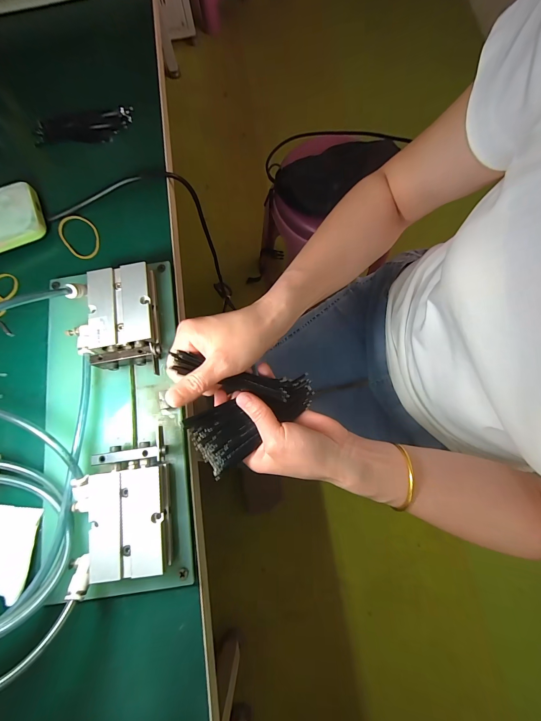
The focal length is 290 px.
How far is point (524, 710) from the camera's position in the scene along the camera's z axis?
78.8 cm

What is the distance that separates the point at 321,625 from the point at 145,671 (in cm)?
85.6

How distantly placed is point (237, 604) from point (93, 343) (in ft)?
2.974

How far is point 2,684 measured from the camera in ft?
0.549

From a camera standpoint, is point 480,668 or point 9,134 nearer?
point 9,134

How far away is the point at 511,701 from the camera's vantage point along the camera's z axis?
79.4 centimetres

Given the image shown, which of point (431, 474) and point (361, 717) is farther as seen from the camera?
point (361, 717)

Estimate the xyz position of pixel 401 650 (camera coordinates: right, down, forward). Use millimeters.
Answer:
(377, 833, 826)

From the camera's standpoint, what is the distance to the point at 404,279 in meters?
0.383

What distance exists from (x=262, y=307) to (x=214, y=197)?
1224 mm

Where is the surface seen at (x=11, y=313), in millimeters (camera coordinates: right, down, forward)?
(-261, -47, 290)

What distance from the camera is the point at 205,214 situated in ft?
3.998

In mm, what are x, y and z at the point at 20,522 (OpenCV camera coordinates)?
(-205, 133, 236)

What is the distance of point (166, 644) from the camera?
0.700 feet

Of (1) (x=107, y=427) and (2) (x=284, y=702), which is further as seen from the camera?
(2) (x=284, y=702)

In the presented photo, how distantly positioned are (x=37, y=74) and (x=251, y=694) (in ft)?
4.787

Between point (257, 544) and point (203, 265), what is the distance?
0.878m

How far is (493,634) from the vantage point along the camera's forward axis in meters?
0.846

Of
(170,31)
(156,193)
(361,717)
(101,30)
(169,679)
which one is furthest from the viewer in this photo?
(170,31)

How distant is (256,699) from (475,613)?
0.685 m

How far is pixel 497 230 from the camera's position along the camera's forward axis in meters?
0.183

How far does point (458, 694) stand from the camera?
0.800 meters

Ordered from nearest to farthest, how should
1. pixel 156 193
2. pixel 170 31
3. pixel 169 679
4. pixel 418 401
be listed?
pixel 169 679, pixel 156 193, pixel 418 401, pixel 170 31
